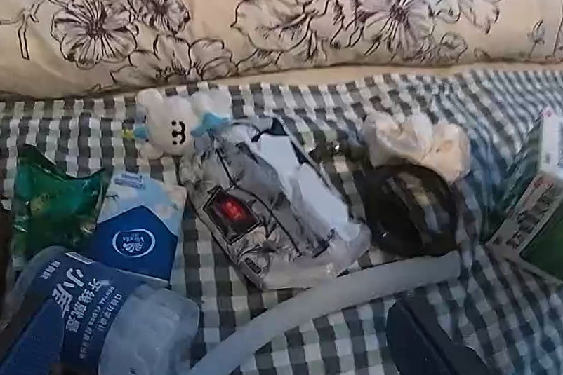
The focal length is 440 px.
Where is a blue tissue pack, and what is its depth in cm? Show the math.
Position in the image: (135, 235)
Edges: (100, 211), (178, 238)
Size in pixels = √((178 - 100)² + (238 - 211)²) = 83 px
Physical size ≈ 5.0 cm
Distance = focal length × physical size / size in pixels = 440 × 5.0 / 83 = 26.5 cm
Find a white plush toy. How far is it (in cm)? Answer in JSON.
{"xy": [177, 123], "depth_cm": 29.2}
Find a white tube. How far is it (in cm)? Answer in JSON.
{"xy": [295, 319], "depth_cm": 23.3}
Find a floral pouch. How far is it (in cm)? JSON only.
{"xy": [274, 214], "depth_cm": 25.2}
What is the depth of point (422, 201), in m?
0.242
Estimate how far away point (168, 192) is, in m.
0.276
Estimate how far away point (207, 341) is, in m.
0.232
